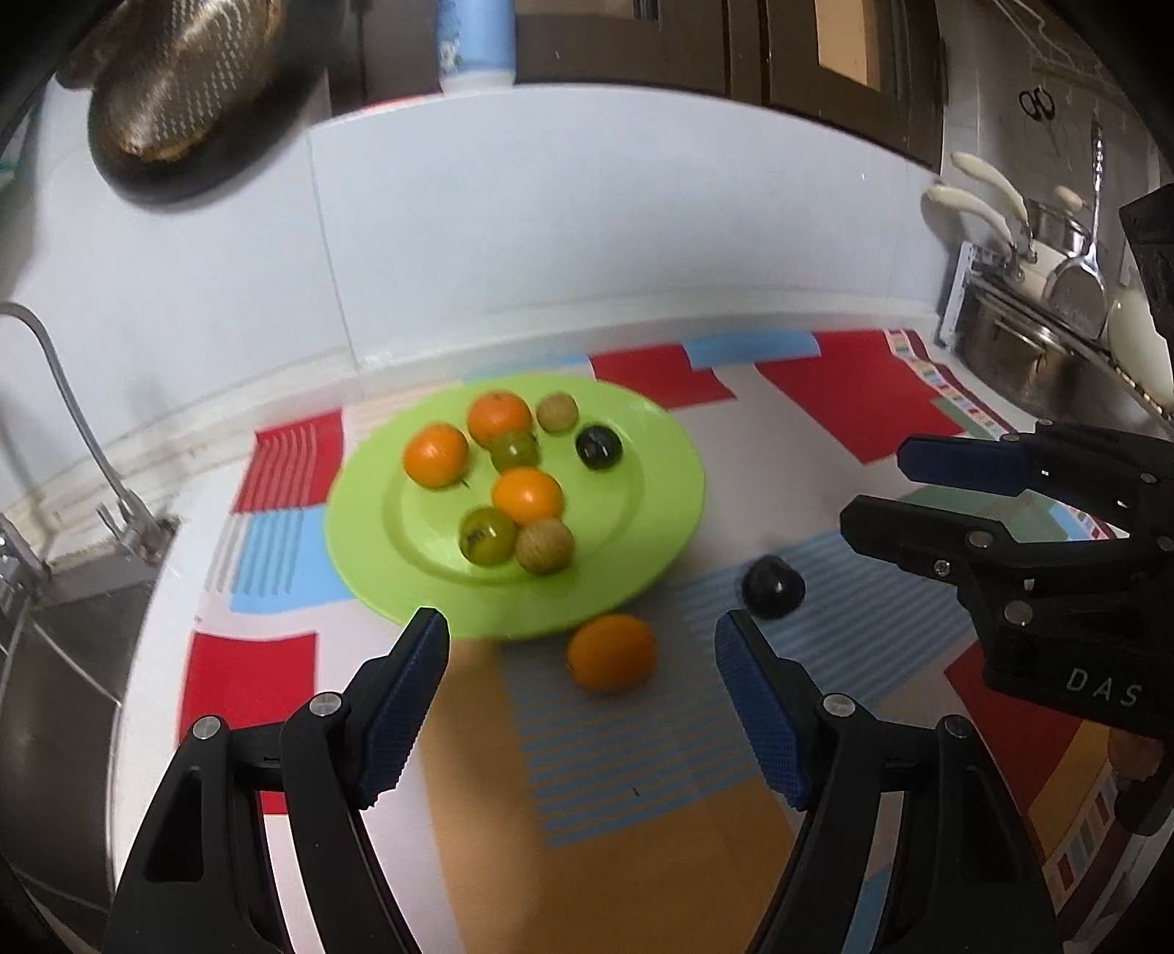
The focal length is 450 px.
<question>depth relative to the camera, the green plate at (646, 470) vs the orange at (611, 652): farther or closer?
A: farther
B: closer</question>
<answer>A</answer>
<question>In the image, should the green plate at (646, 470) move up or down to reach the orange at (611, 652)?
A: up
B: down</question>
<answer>B</answer>
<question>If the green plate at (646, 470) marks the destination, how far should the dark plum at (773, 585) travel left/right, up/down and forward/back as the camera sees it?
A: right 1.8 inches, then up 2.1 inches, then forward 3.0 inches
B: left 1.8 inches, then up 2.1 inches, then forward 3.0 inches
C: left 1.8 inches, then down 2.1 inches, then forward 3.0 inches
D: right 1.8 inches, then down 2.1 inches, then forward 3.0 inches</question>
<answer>B</answer>
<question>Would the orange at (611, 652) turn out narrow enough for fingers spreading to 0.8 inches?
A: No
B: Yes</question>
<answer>A</answer>
